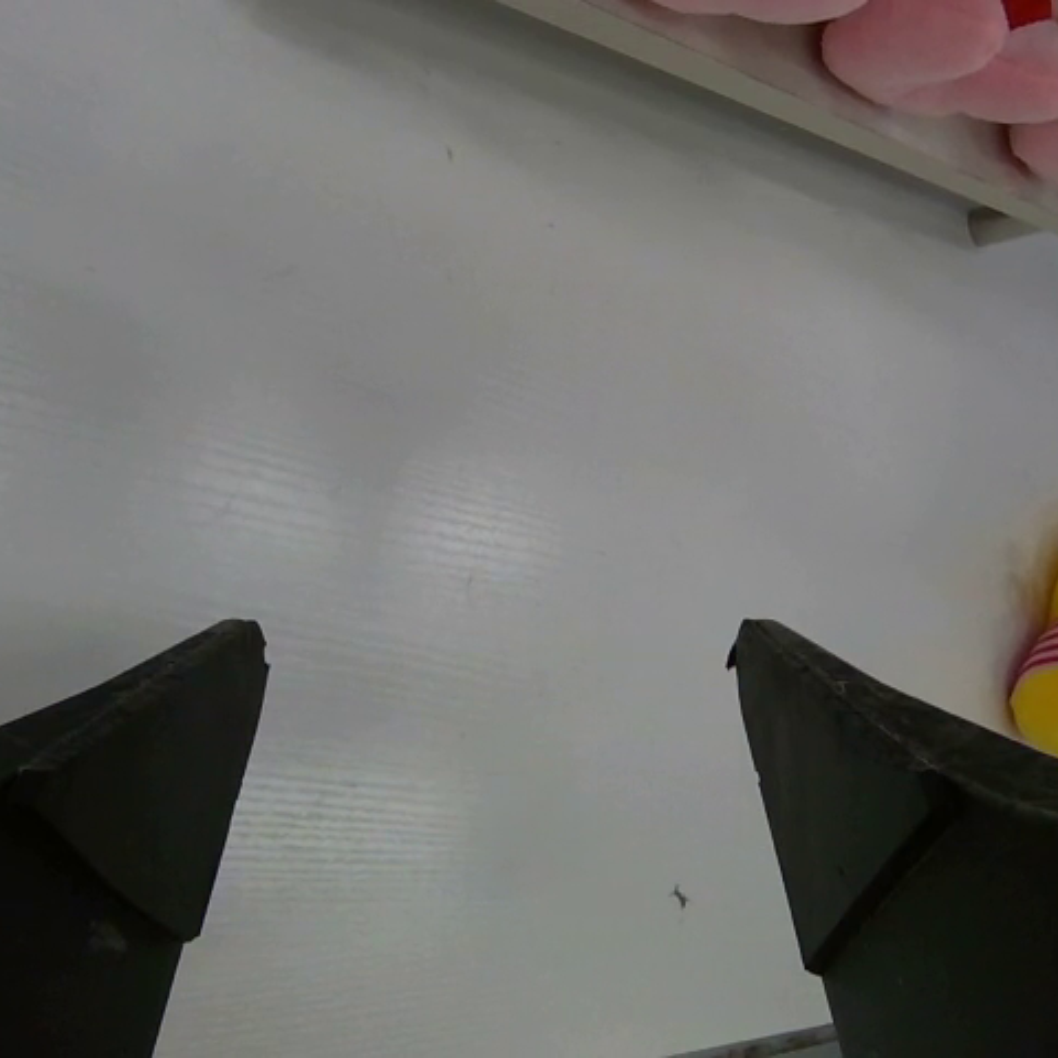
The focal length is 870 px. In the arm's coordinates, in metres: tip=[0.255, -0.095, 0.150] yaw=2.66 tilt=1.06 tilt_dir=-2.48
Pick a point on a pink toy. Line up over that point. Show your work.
Pink toy: pixel (926, 56)
Going straight down, the gripper lands at: (239, 608)
Offset right in the picture ≈ 0.194 m
Offset up in the picture ≈ 0.182 m
Picture right, in the arm's axes = (cos(yaw), sin(yaw)) = (cos(2.66), sin(2.66)) = (-0.886, 0.463)
Picture up, in the arm's axes = (-sin(yaw), cos(yaw)) = (-0.463, -0.886)
Move = offset right × picture right + offset up × picture up = 0.194 × (-0.886, 0.463) + 0.182 × (-0.463, -0.886) = (-0.256, -0.071) m
New position = tip + move = (0.255, -0.095) + (-0.256, -0.071) = (-0.001, -0.166) m
Distance to move = √((-0.256)² + (-0.071)²) = 0.266 m
Already lined up (within 0.02 m)? 0.266 ≥ 0.02, so no
